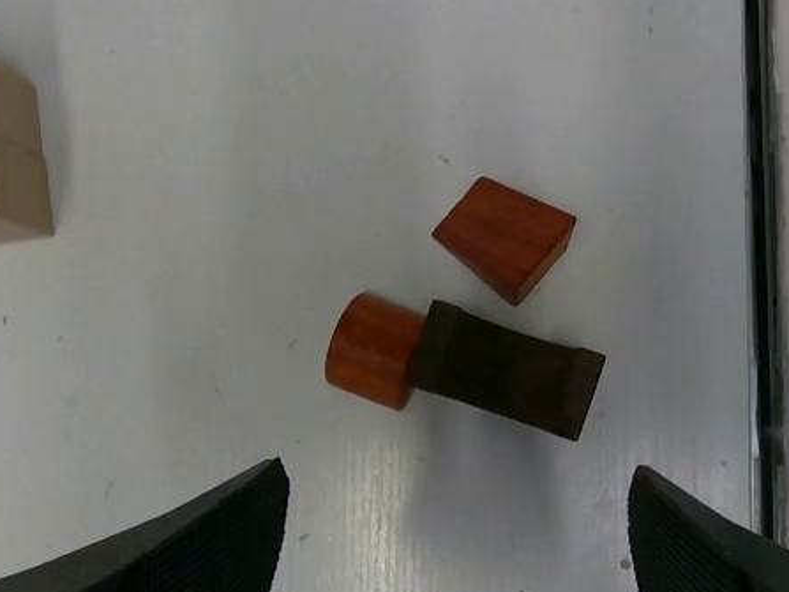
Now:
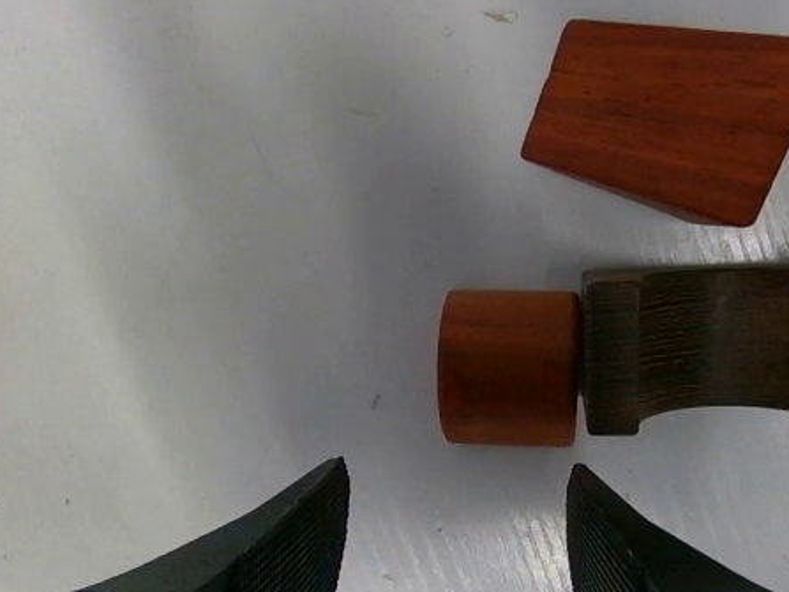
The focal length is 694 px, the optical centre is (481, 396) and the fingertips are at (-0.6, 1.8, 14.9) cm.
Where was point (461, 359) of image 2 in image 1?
[350, 329]
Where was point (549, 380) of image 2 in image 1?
[395, 363]
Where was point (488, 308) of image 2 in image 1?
[376, 309]
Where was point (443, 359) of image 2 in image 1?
[340, 326]
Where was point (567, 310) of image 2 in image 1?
[419, 326]
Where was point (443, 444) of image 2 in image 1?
[324, 383]
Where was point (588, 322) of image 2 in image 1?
[423, 325]
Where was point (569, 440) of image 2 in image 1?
[398, 406]
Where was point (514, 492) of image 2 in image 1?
[356, 430]
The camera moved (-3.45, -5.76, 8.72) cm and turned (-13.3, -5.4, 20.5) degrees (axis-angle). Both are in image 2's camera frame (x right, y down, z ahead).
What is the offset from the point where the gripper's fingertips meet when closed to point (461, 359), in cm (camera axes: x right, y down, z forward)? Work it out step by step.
Same point in image 1: (350, 329)
Lens distortion: small
Without the rotation = (350, 329) rotated by (13.3, 5.4, -20.5) degrees = (367, 207)
Disparity in y = 207 − 359 = -152 px
Pixels from centre = 207 − 396 = -189 px
Depth = (focal length × move down − pixels from centre × move ahead) ÷ disparity = (694 × (-5.76) − (-189) × 8.72) ÷ (-152) = (-3997.44 − (-1648.08)) ÷ (-152) = -2349.36 ÷ (-152) = 15.5 cm
Right of the camera = (x − centre x) × depth ÷ focal length = (461 − 481) × 15.5 ÷ 694 = -0.4 cm
Down from the camera = (y − centre y) × depth ÷ focal length = (359 − 396) × 15.5 ÷ 694 = -0.8 cm
Offset = (right, down, depth) − fingertips = (-0.4, -0.8, 15.5) − (-0.6, 1.8, 14.9) = (0.2, -2.6, 0.6) cm
If I closed now, would that point be between the fingertips? no
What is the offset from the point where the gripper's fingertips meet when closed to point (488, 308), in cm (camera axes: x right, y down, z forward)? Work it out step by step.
Same point in image 1: (376, 309)
Lens distortion: small
Without the rotation = (376, 309) rotated by (13.3, 5.4, -20.5) degrees = (383, 176)
Disparity in y = 176 − 308 = -132 px
Pixels from centre = 176 − 396 = -220 px
Depth = (focal length × move down − pixels from centre × move ahead) ÷ disparity = (694 × (-5.76) − (-220) × 8.72) ÷ (-132) = (-3997.44 − (-1918.4)) ÷ (-132) = -2079.04 ÷ (-132) = 15.8 cm
Right of the camera = (x − centre x) × depth ÷ focal length = (488 − 481) × 15.8 ÷ 694 = 0.2 cm
Down from the camera = (y − centre y) × depth ÷ focal length = (308 − 396) × 15.8 ÷ 694 = -2.0 cm
Offset = (right, down, depth) − fingertips = (0.2, -2.0, 15.8) − (-0.6, 1.8, 14.9) = (0.8, -3.8, 0.9) cm
If I closed now, would that point be between the fingertips? no
